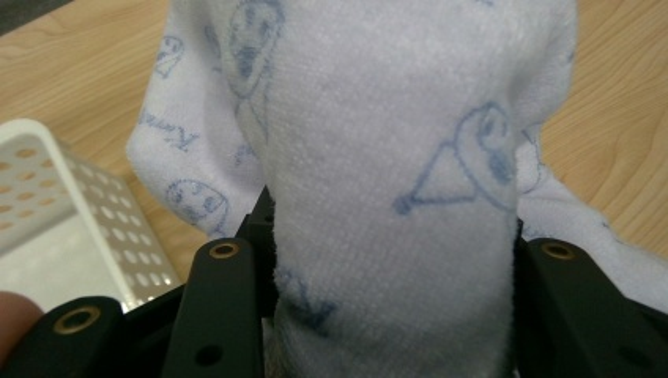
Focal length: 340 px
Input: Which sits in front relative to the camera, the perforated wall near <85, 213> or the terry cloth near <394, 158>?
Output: the terry cloth
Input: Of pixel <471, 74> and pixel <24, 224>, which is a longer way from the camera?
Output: pixel <24, 224>
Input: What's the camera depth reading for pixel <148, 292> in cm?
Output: 17.5cm
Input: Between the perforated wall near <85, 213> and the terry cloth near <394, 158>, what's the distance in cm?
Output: 16.8cm
